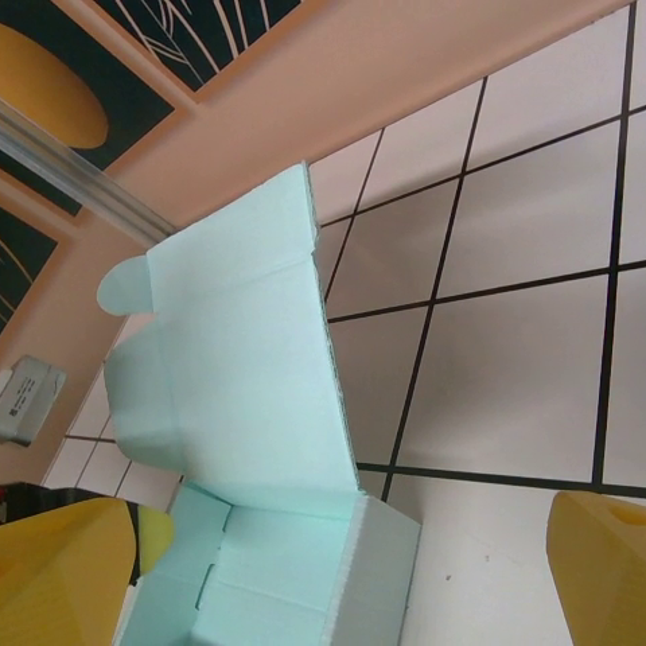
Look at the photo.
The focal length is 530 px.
TCP to the paper box at <283, 555> along tool axis: 5 inches
sideways move to the paper box at <283, 555>: left by 1 inch
vertical aim offset for the paper box at <283, 555>, gripper frame: down by 6 inches
